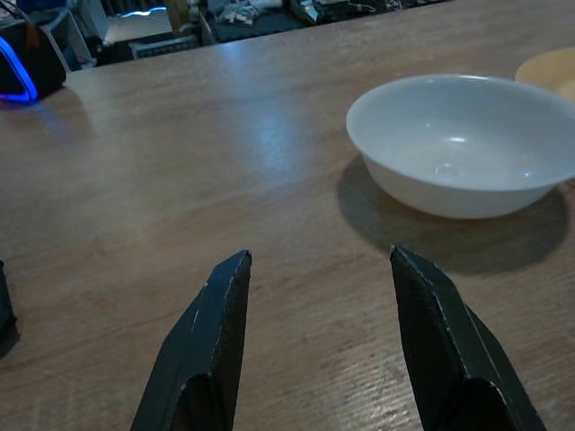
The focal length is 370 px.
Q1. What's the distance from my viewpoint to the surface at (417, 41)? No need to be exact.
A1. 49 cm

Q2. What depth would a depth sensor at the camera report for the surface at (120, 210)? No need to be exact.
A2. 28 cm

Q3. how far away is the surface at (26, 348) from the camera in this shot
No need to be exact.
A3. 20 cm

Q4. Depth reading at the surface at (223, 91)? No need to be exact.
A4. 44 cm

